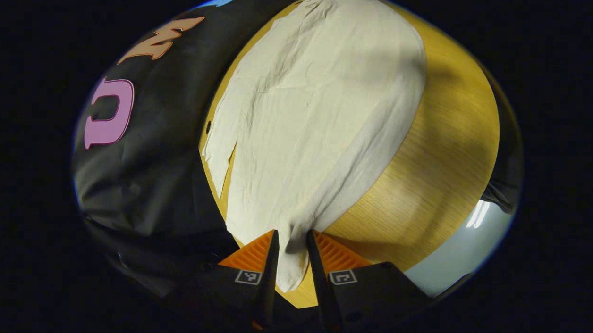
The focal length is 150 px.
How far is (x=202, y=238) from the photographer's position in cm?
55.6

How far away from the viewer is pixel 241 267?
6.8cm

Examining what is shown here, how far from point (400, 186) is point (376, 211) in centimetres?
2.8

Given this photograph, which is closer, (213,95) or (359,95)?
(359,95)

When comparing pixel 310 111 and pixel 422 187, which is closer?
pixel 422 187

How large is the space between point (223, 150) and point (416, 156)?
13.57 inches

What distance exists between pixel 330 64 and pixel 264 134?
13.0 cm

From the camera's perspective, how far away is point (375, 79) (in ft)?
0.314

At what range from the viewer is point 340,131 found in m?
0.120

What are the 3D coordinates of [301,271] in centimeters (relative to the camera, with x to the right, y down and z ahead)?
(0.7, 13.5, 13.2)

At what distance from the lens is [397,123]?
0.289ft

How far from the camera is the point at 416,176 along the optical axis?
80 mm

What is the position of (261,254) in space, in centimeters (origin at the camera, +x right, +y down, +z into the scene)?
(-2.4, 7.0, 8.8)

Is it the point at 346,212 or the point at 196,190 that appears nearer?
the point at 346,212

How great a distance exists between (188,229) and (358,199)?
0.787 meters

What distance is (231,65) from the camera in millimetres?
478

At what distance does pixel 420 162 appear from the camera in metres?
0.078
